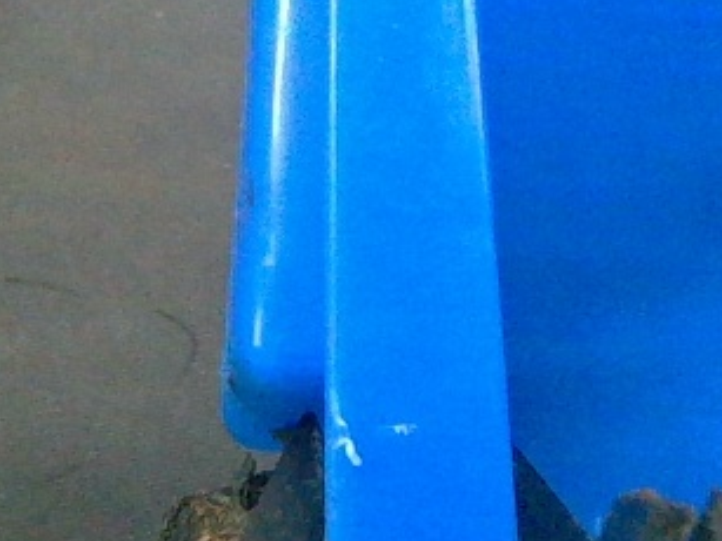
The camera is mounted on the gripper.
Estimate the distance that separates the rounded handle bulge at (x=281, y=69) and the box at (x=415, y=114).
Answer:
1.4 centimetres
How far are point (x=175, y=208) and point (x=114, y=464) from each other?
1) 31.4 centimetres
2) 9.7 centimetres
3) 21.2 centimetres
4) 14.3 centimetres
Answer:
4
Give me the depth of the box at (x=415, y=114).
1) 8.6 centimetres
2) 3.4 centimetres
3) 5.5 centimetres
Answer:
1
